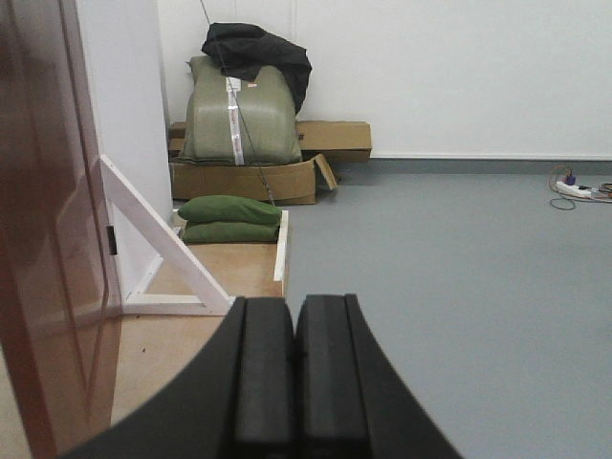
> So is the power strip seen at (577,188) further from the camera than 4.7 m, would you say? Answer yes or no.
no
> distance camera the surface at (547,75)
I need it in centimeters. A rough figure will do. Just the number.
286
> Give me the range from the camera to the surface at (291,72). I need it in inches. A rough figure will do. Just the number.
106
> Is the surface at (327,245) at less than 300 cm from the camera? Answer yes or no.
yes
